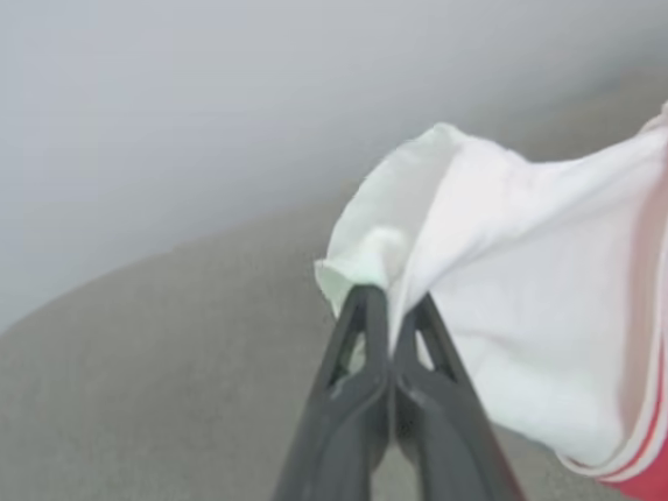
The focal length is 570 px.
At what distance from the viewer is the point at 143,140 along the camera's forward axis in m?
0.476

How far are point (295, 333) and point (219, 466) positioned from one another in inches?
3.59

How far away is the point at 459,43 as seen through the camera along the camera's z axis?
0.451 meters

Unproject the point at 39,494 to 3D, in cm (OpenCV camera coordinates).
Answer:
(-18.1, 14.9, 36.7)

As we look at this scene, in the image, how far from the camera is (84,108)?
437 mm

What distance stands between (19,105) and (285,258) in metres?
0.224

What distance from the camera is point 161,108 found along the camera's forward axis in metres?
0.452

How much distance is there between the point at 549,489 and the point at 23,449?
326 mm

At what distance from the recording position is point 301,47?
1.399 ft

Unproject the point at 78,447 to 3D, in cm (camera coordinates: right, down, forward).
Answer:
(-16.2, 12.4, 37.7)

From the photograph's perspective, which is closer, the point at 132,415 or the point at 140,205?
the point at 132,415

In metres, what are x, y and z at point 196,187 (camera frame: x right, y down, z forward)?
(-0.131, -0.060, 0.535)

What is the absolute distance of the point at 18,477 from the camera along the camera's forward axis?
14.81 inches

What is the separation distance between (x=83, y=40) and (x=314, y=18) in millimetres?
160

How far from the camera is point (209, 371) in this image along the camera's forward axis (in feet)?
1.263

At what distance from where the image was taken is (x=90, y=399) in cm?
39.3

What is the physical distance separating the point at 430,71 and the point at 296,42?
0.122m

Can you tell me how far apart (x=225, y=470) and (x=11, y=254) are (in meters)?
0.328

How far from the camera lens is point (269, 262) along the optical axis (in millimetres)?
420
